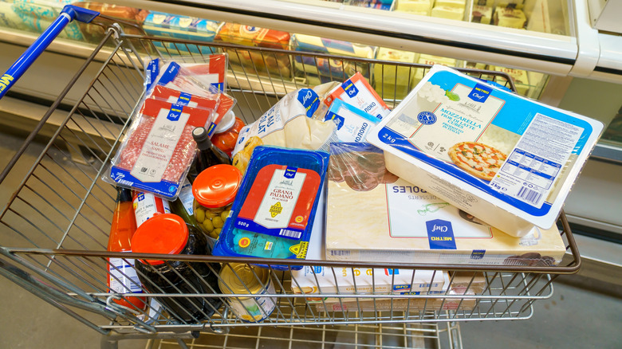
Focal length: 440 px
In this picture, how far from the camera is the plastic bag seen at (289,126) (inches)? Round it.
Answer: 28
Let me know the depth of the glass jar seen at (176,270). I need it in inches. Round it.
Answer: 24
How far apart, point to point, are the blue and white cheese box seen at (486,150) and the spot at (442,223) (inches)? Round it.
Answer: 5
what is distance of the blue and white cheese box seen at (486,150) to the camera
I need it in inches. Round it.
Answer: 23
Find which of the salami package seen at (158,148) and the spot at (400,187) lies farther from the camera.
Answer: salami package seen at (158,148)
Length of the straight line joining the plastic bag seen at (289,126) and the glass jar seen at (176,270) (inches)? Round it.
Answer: 11
